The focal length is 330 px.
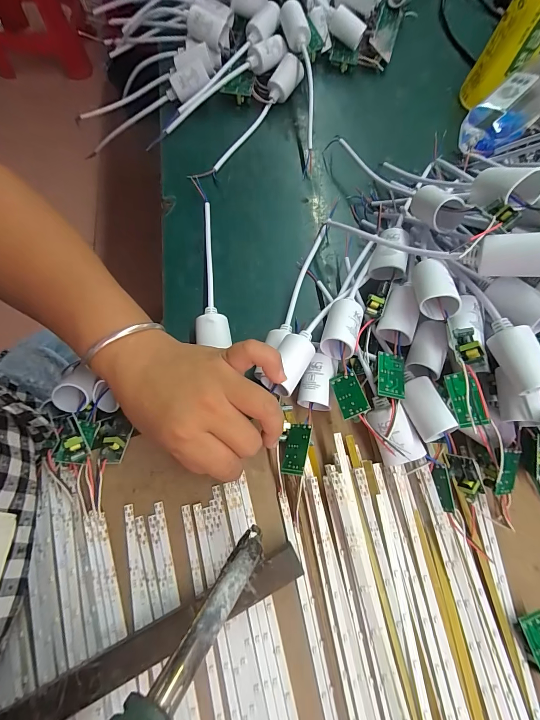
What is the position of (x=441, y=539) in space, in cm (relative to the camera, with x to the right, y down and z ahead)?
(12.9, 13.5, 24.1)

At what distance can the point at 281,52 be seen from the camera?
40.2cm

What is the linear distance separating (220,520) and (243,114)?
1.533ft

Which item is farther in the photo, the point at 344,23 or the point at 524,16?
the point at 344,23

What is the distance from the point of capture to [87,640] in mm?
225

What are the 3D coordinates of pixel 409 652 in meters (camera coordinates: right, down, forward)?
(0.093, 0.192, 0.213)

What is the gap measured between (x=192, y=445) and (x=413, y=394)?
16.2cm

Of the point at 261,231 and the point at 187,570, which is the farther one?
the point at 261,231

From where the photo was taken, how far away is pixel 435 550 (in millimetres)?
245

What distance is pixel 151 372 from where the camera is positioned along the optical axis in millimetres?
219

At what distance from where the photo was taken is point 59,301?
23.9cm

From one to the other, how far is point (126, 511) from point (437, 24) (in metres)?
0.756

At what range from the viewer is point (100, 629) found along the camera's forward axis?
0.742ft

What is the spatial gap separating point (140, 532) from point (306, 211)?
34.3cm

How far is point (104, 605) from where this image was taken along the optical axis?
23.0 centimetres

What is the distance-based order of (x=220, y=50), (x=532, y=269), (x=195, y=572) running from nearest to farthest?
(x=532, y=269) < (x=195, y=572) < (x=220, y=50)

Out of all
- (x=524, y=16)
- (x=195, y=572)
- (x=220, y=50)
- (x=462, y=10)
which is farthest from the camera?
(x=462, y=10)

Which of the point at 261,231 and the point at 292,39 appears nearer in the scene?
the point at 261,231

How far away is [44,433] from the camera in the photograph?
23.9cm

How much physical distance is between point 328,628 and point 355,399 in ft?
0.512

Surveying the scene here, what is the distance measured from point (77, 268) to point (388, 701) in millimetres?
366

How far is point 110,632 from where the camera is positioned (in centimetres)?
22.5

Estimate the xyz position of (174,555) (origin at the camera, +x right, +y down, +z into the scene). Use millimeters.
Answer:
(-69, 142, 241)
